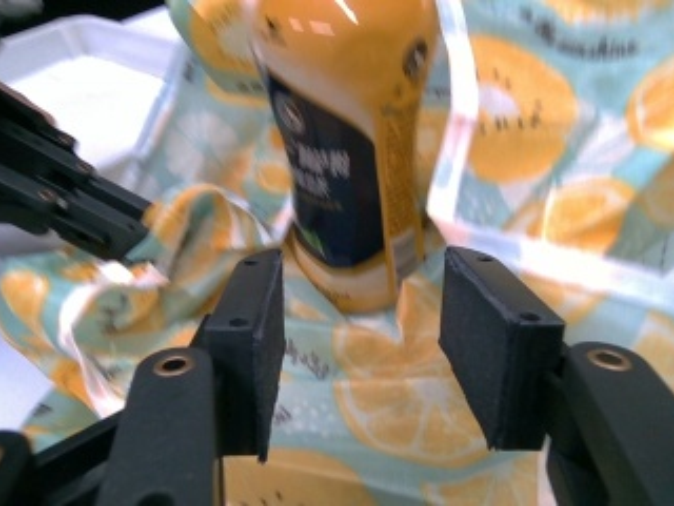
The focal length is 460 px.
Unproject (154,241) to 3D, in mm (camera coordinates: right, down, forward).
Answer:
(-76, -5, 190)

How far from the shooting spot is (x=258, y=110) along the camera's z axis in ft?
0.741

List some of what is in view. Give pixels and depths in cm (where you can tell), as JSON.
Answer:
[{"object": "bottle", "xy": [344, 135], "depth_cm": 14.9}, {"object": "cloth", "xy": [618, 159]}]

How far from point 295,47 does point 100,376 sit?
140 millimetres

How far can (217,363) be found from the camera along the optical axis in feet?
0.232

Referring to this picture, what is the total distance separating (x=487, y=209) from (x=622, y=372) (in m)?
0.107

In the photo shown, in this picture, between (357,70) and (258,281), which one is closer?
(258,281)

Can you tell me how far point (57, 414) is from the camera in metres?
0.176

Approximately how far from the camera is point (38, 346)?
182 mm

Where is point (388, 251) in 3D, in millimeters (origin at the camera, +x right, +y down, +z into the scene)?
(20, 0, 183)

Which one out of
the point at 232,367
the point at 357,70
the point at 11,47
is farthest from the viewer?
the point at 11,47

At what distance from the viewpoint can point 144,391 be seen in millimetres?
61

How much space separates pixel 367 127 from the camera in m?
0.147

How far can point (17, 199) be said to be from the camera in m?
0.185

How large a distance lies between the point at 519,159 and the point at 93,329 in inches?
6.87

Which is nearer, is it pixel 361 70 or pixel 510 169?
pixel 361 70

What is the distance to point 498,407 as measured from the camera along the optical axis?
0.075m

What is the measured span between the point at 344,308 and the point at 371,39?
11.1 cm
